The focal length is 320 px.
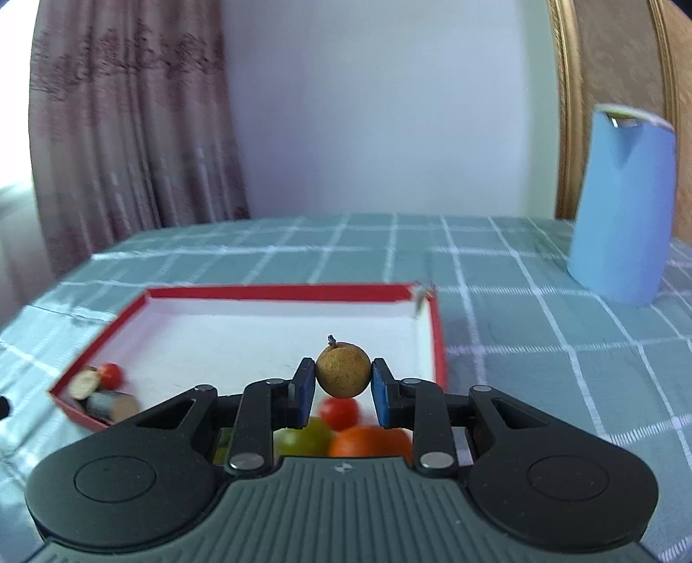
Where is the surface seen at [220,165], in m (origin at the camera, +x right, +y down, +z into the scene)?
(-0.513, -0.525, 1.241)

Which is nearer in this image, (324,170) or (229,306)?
(229,306)

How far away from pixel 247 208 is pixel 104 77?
87.0 cm

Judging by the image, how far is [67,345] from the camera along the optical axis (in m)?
0.30

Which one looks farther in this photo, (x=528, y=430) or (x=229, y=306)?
(x=229, y=306)

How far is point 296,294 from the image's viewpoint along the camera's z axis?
0.32 meters

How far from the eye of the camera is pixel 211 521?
39 mm

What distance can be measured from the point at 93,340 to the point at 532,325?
44.0cm

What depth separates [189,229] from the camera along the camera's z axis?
0.67 m

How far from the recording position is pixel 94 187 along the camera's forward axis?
0.76m

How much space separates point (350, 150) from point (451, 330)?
3.099ft

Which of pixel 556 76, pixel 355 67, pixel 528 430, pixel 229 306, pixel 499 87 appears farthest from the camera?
pixel 355 67

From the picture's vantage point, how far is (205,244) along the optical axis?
0.56 meters

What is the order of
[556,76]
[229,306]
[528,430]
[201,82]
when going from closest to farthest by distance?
[528,430] < [229,306] < [556,76] < [201,82]

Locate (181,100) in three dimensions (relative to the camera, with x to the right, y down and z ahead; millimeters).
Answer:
(-616, -727, 981)

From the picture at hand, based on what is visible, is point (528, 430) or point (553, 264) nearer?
point (528, 430)

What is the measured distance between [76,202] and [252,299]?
90.5cm

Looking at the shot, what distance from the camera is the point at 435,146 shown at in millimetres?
937

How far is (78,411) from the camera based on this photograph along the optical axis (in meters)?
0.18

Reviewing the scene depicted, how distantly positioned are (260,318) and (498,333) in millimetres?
233

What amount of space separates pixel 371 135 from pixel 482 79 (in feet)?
1.40

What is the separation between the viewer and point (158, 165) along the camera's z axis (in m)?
0.93

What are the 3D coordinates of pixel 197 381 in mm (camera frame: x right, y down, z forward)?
(-124, 79, 250)
